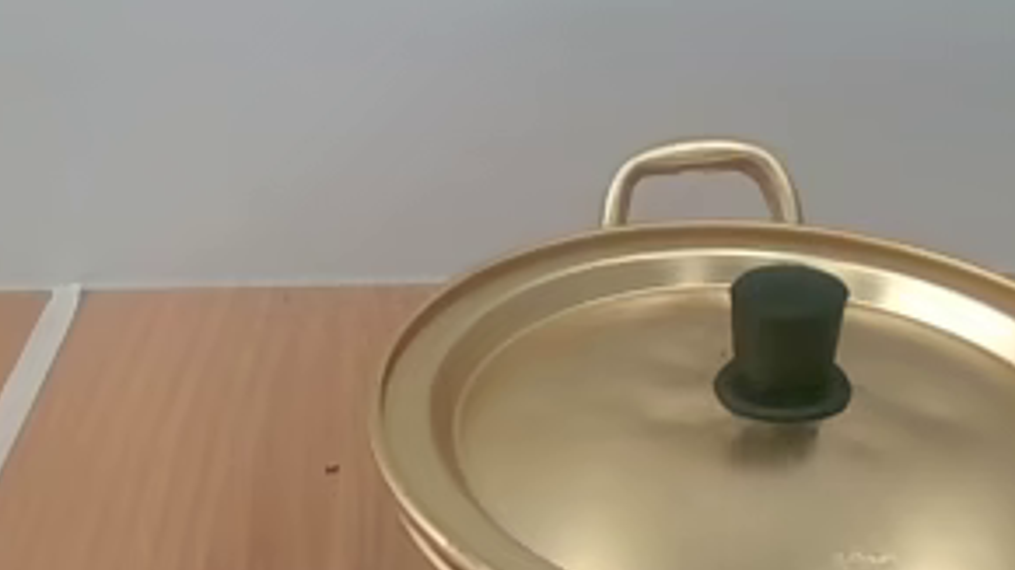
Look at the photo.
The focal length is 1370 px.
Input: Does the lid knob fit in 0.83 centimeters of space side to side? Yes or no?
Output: no
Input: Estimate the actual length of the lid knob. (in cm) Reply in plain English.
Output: 3.1 centimeters end to end.
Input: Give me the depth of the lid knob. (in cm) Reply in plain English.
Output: Looks like 26.9 centimeters.
